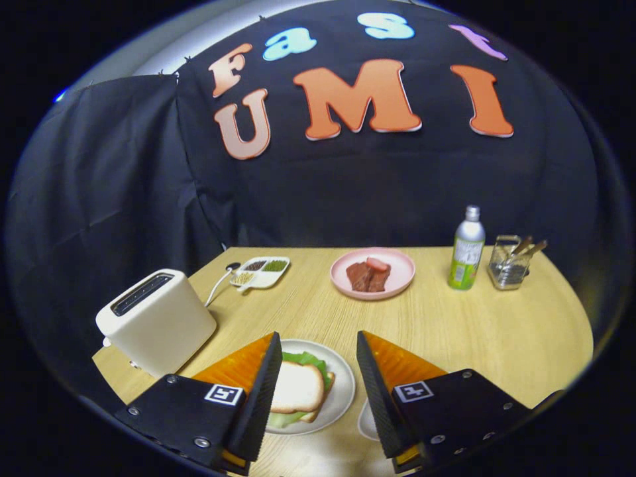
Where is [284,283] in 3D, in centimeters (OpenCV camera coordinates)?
(-8.8, 13.5, 55.6)

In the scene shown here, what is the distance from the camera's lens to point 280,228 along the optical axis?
927 millimetres

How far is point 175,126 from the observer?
0.825 meters

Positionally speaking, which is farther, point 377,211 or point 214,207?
point 214,207

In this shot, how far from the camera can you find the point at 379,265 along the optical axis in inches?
19.47

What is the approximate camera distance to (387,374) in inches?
3.14

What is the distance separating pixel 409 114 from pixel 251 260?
72.3 centimetres

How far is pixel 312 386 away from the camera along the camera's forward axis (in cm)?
22.2

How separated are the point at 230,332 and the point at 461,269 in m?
0.503

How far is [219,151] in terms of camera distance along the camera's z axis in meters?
0.852

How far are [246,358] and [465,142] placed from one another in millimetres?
717

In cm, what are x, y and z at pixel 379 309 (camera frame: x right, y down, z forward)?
(12.3, 16.1, 39.8)

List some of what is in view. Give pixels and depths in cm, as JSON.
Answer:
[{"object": "leafy greens", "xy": [308, 359], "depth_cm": 28.5}, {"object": "toaster", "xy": [158, 322], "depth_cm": 26.1}, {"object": "top bread slice", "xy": [298, 388], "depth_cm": 21.9}, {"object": "pink plate", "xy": [403, 272], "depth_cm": 49.0}, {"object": "white plate", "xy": [343, 391], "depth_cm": 22.2}]

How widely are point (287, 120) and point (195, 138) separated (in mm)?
575

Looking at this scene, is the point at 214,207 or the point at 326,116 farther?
the point at 214,207

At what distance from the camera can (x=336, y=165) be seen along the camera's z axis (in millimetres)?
677

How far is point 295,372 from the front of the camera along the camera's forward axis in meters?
0.240

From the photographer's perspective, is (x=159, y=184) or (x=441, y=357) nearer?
(x=441, y=357)
